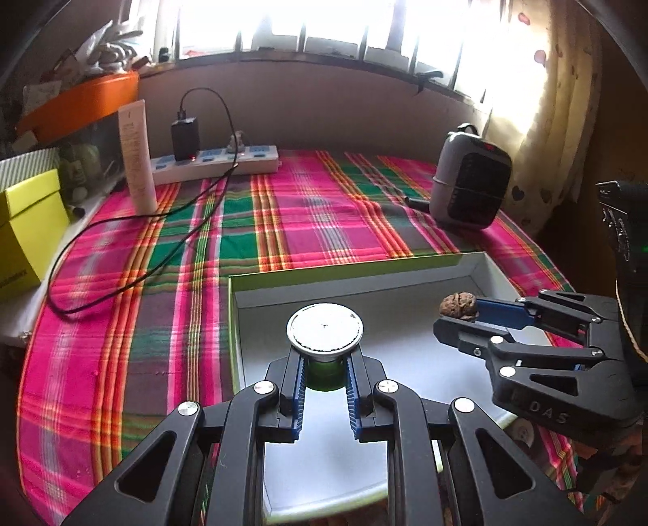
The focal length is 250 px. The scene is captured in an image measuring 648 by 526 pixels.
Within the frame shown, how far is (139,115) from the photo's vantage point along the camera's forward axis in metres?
0.174

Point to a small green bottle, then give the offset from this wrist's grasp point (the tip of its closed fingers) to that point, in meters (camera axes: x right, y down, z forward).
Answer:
[324,374], offset (0.001, 0.010, -0.025)

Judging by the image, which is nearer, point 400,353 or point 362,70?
point 400,353

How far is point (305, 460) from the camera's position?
0.112 m

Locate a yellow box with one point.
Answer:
(28, 231)

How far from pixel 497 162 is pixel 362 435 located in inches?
13.45

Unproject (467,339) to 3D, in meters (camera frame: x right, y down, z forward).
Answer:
(0.083, 0.037, 0.124)

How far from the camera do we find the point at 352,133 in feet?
1.706

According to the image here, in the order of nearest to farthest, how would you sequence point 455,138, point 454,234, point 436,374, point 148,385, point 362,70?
point 148,385 → point 436,374 → point 455,138 → point 454,234 → point 362,70

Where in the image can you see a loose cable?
(122, 263)

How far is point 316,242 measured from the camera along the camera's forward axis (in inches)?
9.74

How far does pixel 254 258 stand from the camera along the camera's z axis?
0.221 metres

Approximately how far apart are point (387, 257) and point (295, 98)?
1.412 feet

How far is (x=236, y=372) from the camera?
0.120 m

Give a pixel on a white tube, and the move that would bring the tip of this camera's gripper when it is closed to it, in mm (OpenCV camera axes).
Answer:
(138, 158), offset (-214, -170, 75)

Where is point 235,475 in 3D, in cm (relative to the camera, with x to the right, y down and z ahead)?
(-2.0, 4.6, 4.1)

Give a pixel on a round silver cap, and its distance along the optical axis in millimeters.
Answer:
(324, 329), 110 millimeters

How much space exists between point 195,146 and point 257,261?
0.271 meters

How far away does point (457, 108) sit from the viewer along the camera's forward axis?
0.511m

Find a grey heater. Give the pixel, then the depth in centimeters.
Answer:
[470, 182], 26.4 centimeters

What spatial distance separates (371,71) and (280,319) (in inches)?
22.62

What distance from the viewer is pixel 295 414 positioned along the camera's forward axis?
0.072 metres

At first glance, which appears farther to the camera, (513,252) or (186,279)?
(513,252)
